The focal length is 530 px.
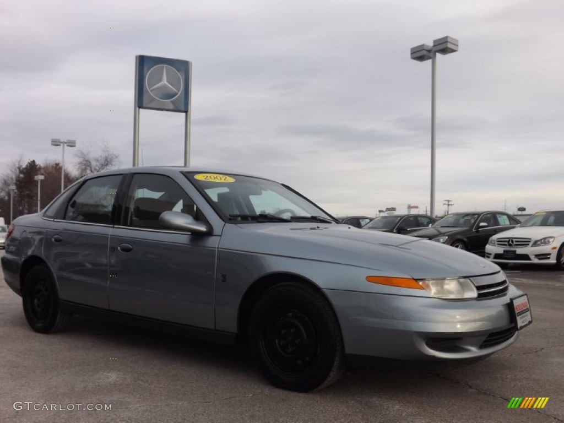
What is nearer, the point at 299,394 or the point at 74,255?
the point at 299,394

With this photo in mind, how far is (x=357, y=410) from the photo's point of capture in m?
3.15

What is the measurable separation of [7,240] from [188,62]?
9780mm

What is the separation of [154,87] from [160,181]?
34.5 feet

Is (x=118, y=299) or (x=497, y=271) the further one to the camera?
(x=118, y=299)

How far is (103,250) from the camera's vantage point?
451 centimetres

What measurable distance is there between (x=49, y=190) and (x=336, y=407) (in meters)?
77.5

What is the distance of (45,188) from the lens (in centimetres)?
7469

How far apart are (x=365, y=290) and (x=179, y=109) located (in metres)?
12.2

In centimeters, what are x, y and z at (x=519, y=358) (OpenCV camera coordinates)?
(192, 119, 432)

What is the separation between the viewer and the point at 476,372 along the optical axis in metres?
3.89

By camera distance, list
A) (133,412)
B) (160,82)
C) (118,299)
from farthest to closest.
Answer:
(160,82), (118,299), (133,412)

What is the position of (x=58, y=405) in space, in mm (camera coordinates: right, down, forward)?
(-1363, 1182, 3248)

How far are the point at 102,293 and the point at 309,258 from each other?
80.7 inches

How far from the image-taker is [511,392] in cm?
349

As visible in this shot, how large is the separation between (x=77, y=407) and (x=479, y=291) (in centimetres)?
256

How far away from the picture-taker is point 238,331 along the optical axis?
3678 mm

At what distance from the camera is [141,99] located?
1411 cm

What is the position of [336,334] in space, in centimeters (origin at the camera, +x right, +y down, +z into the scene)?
(33, 74, 322)

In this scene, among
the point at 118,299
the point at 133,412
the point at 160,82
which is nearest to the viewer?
the point at 133,412

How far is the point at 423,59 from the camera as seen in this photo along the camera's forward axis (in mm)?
21609

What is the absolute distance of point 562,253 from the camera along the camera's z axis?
11922 mm

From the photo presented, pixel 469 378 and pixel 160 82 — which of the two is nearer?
pixel 469 378
